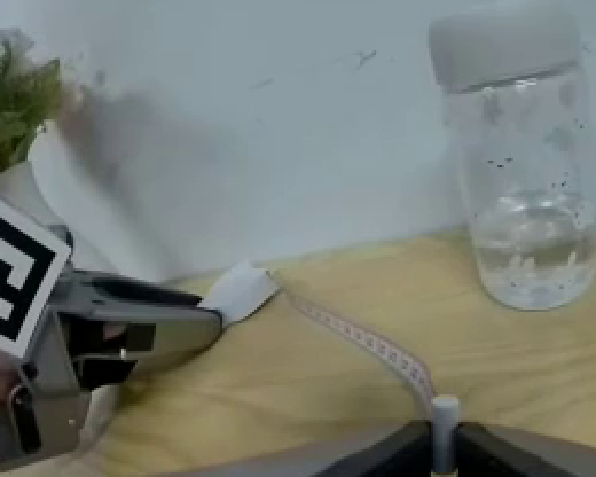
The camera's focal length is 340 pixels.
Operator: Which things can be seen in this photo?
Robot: A clear bottle with a pale lid, a measuring tape, a plant, a robot gripper with a black-and-white marker, and a white-tipped rod on a wooden surface.
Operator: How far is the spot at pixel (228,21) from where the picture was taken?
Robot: Around 0.279 metres
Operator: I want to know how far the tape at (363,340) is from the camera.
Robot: Around 0.197 metres
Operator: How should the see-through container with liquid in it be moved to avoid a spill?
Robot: Keep it upright and grip it firmly
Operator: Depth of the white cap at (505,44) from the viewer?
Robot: Around 0.102 metres
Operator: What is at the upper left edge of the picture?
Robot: A green leafy plant
